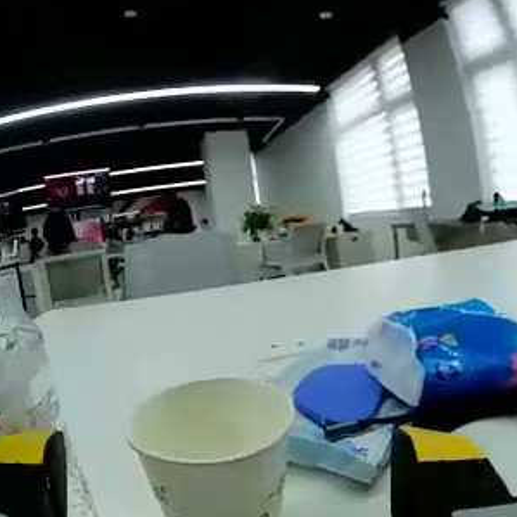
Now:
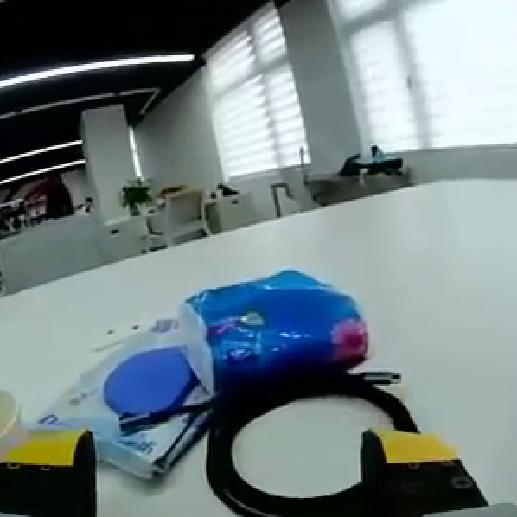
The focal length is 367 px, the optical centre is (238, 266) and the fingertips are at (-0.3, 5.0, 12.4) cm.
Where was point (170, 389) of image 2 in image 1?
[365, 401]
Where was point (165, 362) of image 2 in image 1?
[351, 376]
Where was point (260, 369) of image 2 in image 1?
[459, 386]
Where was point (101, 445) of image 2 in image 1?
[315, 448]
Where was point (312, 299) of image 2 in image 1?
[496, 326]
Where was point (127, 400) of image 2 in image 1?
[323, 408]
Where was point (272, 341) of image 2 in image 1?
[470, 361]
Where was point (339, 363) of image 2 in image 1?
[514, 389]
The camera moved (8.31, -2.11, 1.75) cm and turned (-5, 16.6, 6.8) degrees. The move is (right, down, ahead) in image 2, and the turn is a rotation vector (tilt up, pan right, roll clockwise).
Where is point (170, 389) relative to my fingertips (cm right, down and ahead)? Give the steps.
Match in image 1: (365, 401)
Lens distortion: too large to triangulate
Depth ≈ 27.2 cm
Right of the camera ≈ -5.3 cm
Down from the camera ≈ 9.7 cm
From the fingertips = (right, down, depth) − fingertips = (-5.3, 9.7, 27.2) − (-0.3, 5.0, 12.4) = (-5.0, 4.7, 14.8) cm
Between the fingers? no
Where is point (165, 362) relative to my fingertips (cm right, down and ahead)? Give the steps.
Match in image 1: (351, 376)
Lens distortion: too large to triangulate
Depth ≈ 31.6 cm
Right of the camera ≈ -6.6 cm
Down from the camera ≈ 8.6 cm
From the fingertips = (right, down, depth) − fingertips = (-6.6, 8.6, 31.6) − (-0.3, 5.0, 12.4) = (-6.3, 3.6, 19.2) cm
Between the fingers? no
